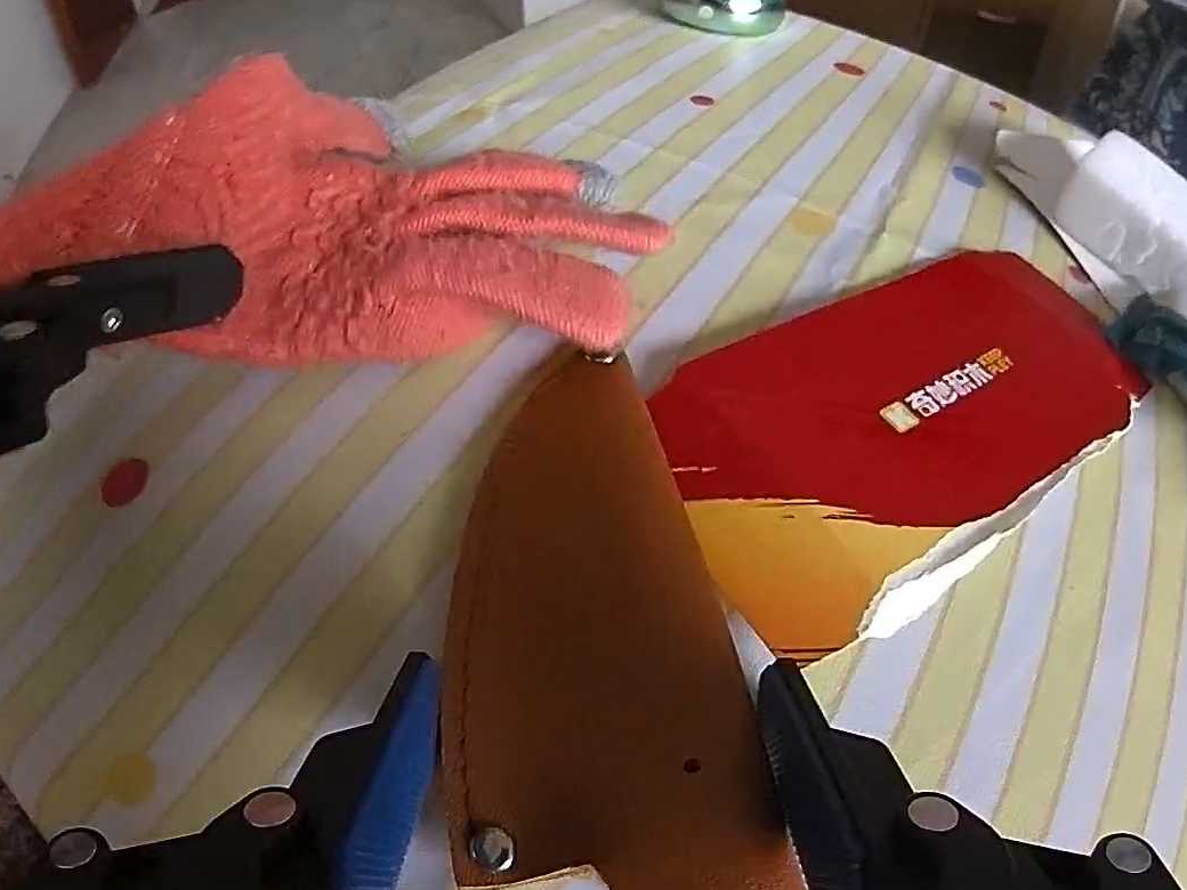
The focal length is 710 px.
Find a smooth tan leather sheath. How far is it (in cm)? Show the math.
Position in the image: (594, 715)
Edges: (443, 754), (741, 668)
Size in pixels = √((741 - 443)² + (754 - 668)²) = 310 px
Physical size ≈ 5.1 cm
Depth = focal length · physical size / size in pixels = 710 · 5.1 / 310 = 11.7 cm
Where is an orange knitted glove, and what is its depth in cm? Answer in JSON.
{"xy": [365, 258], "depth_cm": 15.0}
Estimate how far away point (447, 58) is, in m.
1.188
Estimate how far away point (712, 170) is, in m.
0.217
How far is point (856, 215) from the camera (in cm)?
20.6
